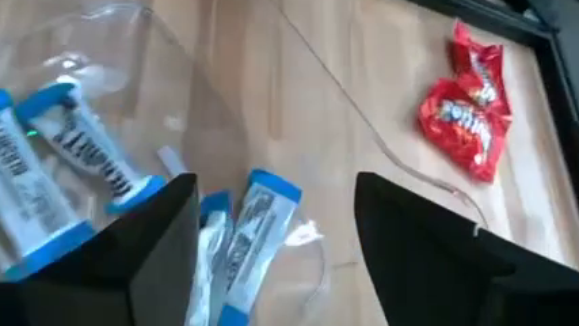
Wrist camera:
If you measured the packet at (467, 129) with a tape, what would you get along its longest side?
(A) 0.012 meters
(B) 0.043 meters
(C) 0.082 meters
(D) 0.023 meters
(C)

